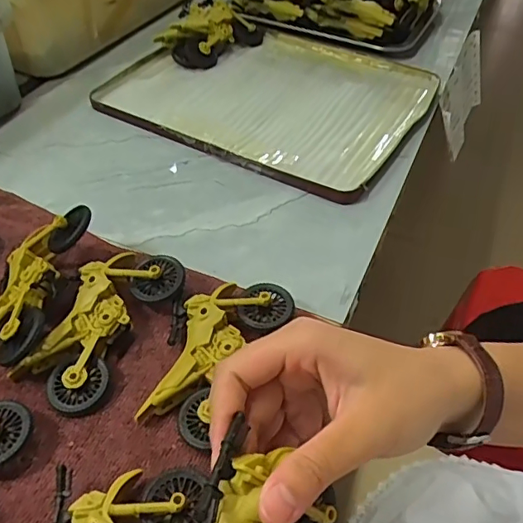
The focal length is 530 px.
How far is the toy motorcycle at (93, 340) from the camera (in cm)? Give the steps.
Endpoints: (167, 255), (55, 410)
Physical size ≈ 12.1 cm
Size in pixels = √((167 − 55)² + (410 − 255)²) = 191 px
Depth = focal length × physical size / size in pixels = 530 × 12.1 / 191 = 33.6 cm
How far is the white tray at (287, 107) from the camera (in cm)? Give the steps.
Endpoints: (91, 103), (439, 79)
Physical size ≈ 36.3 cm
Size in pixels = √((439 − 91)² + (103 − 79)²) = 349 px
Depth = focal length × physical size / size in pixels = 530 × 36.3 / 349 = 55.1 cm
